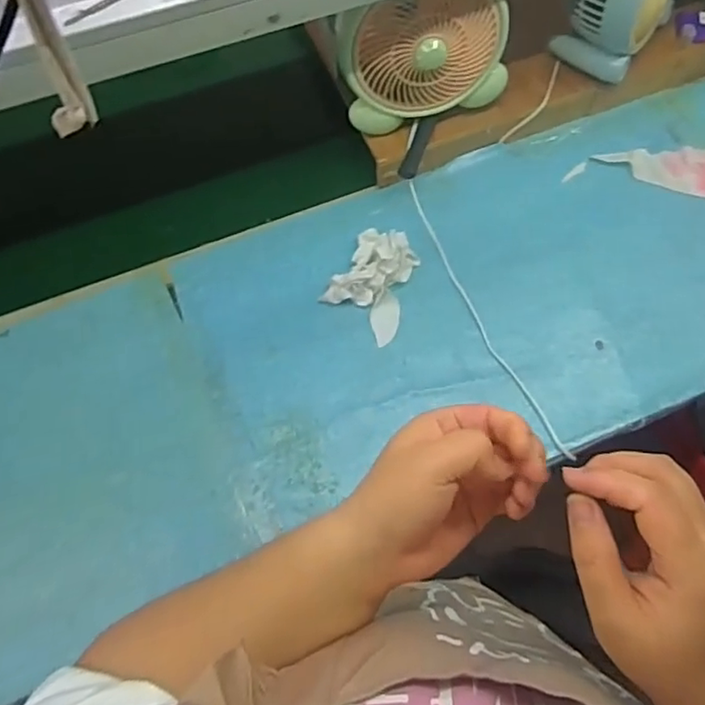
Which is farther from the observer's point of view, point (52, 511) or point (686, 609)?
point (52, 511)

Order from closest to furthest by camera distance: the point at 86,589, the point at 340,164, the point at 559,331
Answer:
the point at 86,589 < the point at 559,331 < the point at 340,164

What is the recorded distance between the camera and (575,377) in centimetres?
75.3

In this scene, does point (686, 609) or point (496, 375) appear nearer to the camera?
point (686, 609)

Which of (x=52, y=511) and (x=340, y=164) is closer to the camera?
(x=52, y=511)

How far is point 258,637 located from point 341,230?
0.588 m

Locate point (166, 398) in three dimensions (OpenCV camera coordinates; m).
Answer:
(-0.226, 0.051, 0.770)

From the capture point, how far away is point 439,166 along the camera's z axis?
863 mm

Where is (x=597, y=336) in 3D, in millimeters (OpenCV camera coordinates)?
(318, -24, 771)

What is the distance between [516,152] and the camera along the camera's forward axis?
2.860 feet

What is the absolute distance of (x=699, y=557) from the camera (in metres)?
0.280

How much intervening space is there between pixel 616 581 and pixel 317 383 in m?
0.507

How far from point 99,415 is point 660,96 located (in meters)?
0.930

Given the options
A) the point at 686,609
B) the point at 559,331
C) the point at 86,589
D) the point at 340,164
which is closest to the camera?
the point at 686,609

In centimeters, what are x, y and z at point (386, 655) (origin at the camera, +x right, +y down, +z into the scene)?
(1.7, 14.2, 31.3)

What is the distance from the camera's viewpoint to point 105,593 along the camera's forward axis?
703mm

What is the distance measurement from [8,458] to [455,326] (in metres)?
0.564

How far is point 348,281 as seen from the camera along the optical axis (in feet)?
2.557

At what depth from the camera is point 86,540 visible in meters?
0.724

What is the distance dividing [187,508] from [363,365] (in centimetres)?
26.0

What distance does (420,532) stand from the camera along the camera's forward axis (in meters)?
0.326

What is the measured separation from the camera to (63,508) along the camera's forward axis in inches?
28.96

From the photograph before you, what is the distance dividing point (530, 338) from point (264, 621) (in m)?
0.541
